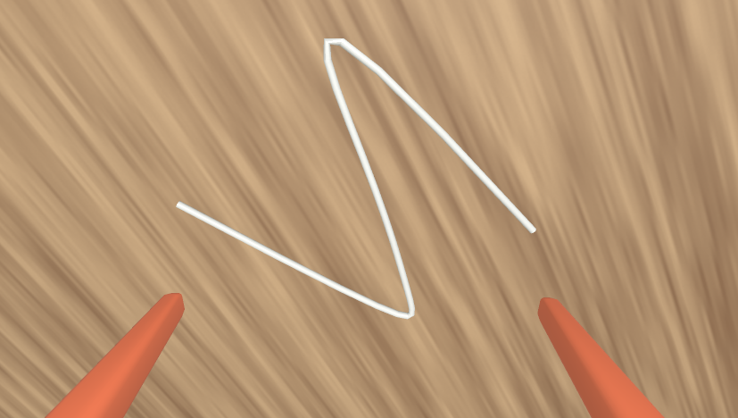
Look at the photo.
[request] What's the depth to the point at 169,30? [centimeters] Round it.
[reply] 17
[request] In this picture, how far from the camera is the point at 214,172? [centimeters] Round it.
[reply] 19
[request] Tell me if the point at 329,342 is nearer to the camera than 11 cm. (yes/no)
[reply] no
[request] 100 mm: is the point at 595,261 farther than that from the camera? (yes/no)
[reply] yes
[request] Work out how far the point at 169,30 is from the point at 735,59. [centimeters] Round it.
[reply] 21
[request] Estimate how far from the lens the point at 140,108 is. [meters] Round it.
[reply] 0.18
